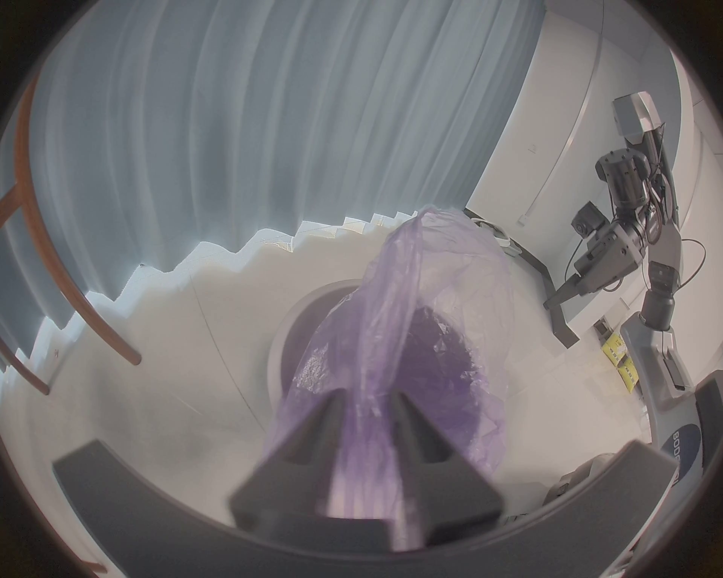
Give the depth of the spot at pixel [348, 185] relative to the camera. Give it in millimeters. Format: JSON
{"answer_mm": 680}
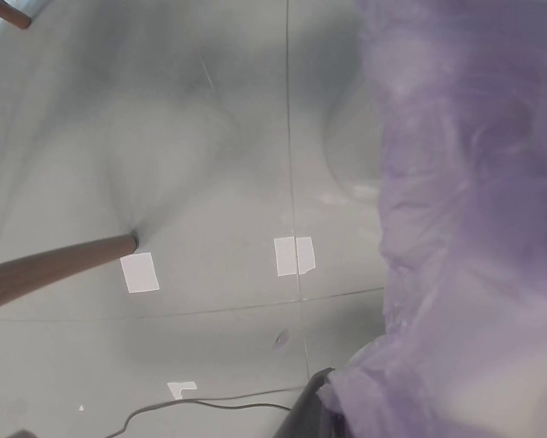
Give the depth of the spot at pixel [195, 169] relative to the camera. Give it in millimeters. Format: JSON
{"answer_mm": 294}
